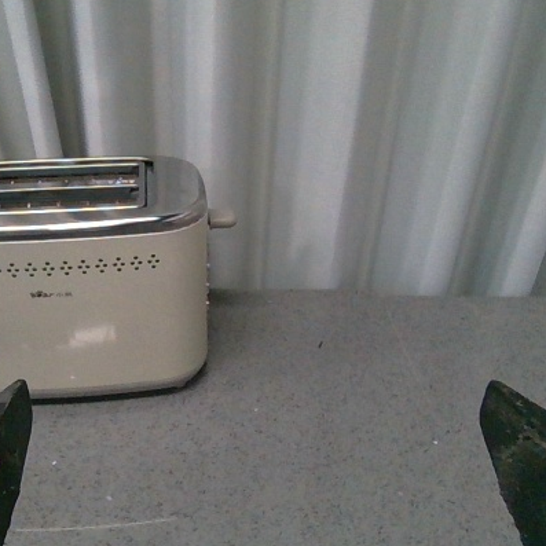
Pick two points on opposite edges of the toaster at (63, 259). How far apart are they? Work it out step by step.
True size ~ 21.9 cm
Edges: (61, 160), (68, 397)
Apparent size = sqrt((68 - 61)**2 + (397 - 160)**2) = 237 px
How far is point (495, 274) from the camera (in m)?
0.666
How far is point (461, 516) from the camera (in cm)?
39.7
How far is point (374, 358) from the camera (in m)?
0.555
